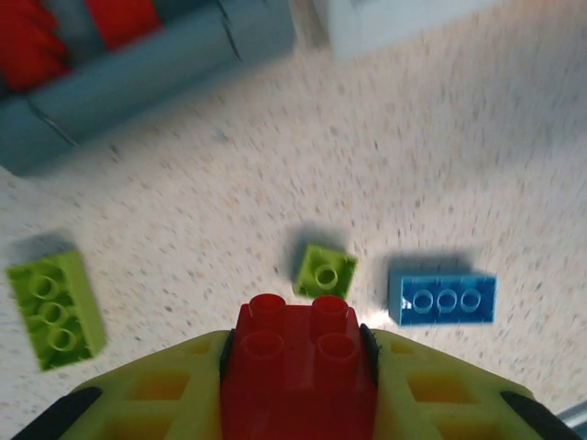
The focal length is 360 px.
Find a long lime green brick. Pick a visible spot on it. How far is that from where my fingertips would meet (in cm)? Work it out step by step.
Where the fingertips would meet: pixel (298, 350), depth ≈ 9.3 cm
Long lime green brick: pixel (54, 307), depth ≈ 20.4 cm
Forward = object depth - fingertip depth = 20.4 - 9.3 = 11.1 cm
Right of the fingertips ≈ -13.9 cm
Down from the fingertips ≈ 1.7 cm
Straight-line distance = √(forward² + right² + down²) = √(11.1² + (-13.9)² + 1.7²) = 17.9 cm
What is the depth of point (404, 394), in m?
0.060
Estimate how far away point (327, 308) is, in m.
0.090
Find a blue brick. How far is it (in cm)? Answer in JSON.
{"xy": [442, 299], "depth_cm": 22.7}
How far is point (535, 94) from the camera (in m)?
0.240
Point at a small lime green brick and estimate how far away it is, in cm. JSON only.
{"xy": [326, 271], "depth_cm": 21.7}
